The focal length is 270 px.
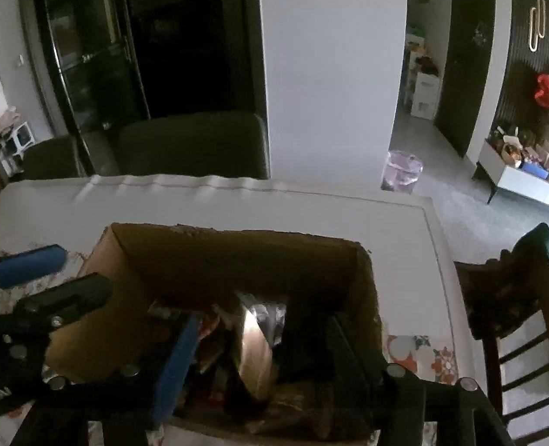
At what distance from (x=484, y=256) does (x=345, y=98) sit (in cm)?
123.4

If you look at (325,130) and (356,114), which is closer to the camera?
(356,114)

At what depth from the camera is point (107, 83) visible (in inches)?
48.98

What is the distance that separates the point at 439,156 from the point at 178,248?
8.590 ft

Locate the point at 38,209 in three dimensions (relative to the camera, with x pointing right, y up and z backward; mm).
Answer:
(-639, 54, -519)

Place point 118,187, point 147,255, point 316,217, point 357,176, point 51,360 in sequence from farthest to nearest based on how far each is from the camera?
point 357,176, point 118,187, point 316,217, point 147,255, point 51,360

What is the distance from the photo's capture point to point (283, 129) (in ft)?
4.076

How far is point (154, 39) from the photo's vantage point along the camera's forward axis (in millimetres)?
1088

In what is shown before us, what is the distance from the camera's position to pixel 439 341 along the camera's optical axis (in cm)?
27.1

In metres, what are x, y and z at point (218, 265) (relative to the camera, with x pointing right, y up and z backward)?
(-0.049, -0.038, -0.232)

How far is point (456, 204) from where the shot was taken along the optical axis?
5.317ft

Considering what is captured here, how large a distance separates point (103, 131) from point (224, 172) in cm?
149.4

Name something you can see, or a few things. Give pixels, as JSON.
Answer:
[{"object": "wooden chair", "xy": [519, 337]}, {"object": "gold packet", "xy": [254, 350]}]

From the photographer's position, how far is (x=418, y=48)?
2573 mm

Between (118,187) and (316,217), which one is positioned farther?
(118,187)

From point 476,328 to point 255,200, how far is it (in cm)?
52.9

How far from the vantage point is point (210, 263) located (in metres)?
0.232

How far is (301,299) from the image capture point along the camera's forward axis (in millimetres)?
251
